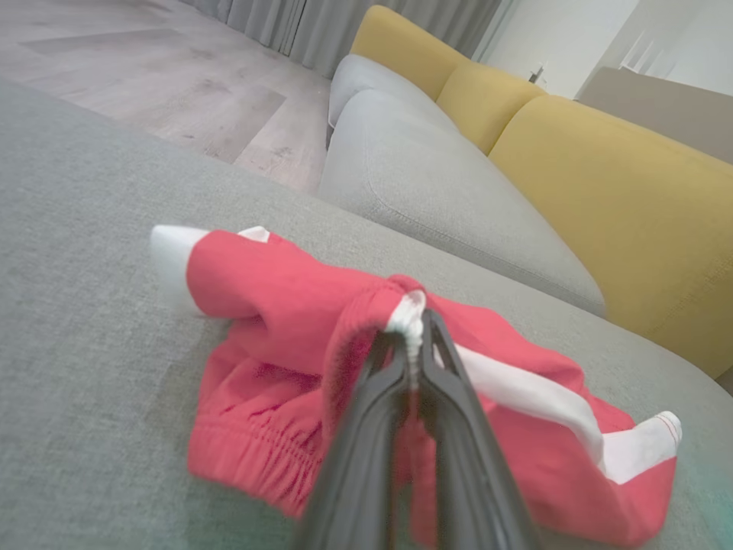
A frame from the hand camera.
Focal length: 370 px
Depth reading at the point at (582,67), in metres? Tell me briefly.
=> That's 1.67 meters.
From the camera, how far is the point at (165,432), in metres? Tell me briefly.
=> 0.14 meters or so.
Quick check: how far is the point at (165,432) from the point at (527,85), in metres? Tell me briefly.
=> Approximately 1.85 meters.
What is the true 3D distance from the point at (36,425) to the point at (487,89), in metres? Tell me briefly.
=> I get 2.04 meters.
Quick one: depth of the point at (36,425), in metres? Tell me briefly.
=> 0.12 meters.
